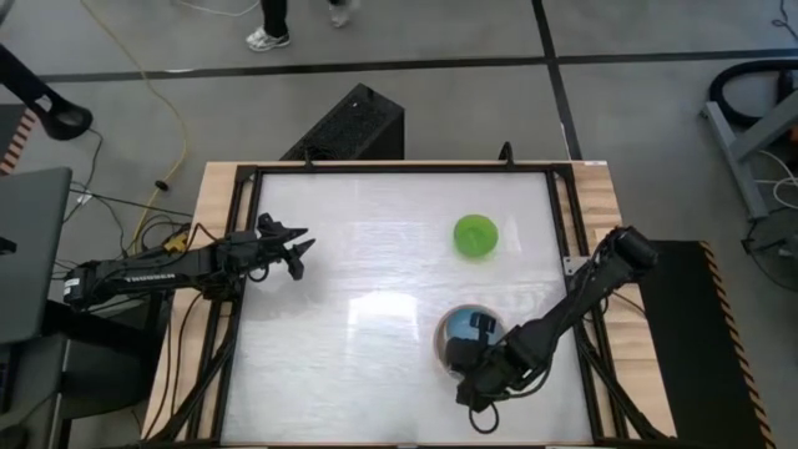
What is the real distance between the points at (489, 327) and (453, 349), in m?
0.11
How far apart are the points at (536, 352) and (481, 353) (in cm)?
13.9
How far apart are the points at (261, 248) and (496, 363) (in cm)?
57.1
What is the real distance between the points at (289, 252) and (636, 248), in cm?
71.1
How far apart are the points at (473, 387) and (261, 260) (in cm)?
54.3
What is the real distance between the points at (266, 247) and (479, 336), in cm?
51.2
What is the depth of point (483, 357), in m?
0.74
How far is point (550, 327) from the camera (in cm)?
63.6
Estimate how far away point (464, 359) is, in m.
0.74
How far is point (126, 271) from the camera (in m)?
0.80
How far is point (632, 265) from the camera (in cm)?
66.4
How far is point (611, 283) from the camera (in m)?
0.62
